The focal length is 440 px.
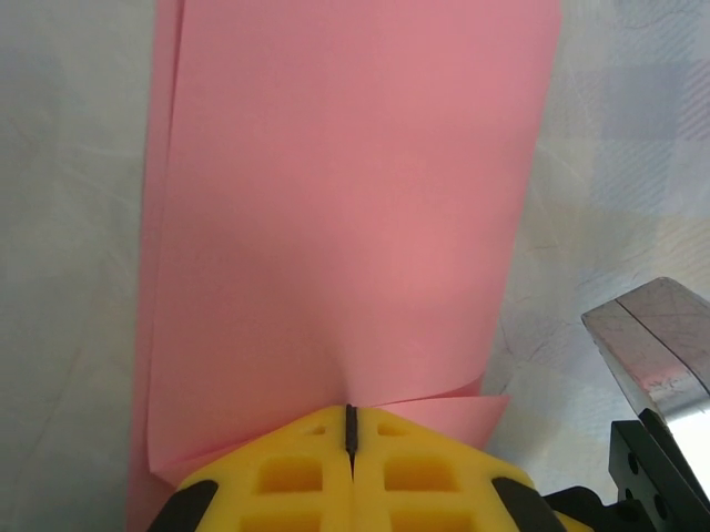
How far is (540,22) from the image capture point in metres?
0.12

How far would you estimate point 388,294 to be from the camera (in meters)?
0.10

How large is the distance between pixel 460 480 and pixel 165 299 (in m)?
0.05

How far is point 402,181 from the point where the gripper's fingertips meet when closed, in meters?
0.06

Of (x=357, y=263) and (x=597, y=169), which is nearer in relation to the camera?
(x=357, y=263)

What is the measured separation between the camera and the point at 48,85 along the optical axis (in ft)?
0.16

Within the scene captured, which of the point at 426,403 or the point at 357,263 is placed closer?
the point at 357,263

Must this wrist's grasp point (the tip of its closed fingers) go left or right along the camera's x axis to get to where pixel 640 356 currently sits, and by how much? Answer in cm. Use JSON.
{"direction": "right", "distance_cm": 6.0}

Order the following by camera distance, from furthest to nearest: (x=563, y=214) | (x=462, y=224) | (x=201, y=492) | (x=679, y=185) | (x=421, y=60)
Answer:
1. (x=679, y=185)
2. (x=563, y=214)
3. (x=462, y=224)
4. (x=421, y=60)
5. (x=201, y=492)

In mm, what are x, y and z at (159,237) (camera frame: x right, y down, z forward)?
(-27, -4, 61)

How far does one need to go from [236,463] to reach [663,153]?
0.847ft

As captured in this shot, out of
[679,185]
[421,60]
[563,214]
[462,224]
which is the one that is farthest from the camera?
[679,185]

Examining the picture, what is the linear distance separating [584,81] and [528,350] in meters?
0.09

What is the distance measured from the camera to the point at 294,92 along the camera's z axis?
0.231ft

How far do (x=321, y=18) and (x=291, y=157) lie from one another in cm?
2.3

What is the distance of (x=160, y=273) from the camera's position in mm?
62

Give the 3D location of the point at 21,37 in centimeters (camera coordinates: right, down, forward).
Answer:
(-3.5, -2.5, 4.7)

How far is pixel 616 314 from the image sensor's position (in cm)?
10.6

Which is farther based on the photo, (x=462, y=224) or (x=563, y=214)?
(x=563, y=214)

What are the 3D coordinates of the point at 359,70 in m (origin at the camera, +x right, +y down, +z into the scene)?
(0.002, -0.036, 0.079)

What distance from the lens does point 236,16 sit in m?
0.06

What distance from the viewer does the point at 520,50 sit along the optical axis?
114 millimetres

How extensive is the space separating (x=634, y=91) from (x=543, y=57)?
0.276ft

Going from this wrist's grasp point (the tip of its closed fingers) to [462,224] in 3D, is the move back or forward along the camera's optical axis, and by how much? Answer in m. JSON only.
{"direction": "forward", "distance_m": 0.020}

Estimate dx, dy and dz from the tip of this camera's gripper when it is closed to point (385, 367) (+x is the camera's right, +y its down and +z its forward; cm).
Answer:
(0.8, -1.2, 1.0)

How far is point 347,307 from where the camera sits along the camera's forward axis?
90 millimetres

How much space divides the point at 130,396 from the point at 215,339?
0.01m
